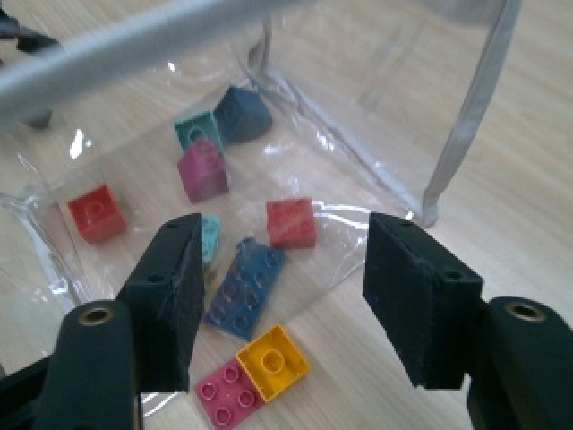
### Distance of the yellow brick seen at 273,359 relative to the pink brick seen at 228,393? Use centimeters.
Looks like 3 cm.

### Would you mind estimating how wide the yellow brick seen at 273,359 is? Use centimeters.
Looks like 3 cm.

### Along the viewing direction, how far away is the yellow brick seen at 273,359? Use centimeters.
23 cm or so.

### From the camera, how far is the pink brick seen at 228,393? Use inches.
I'd say 9 in.

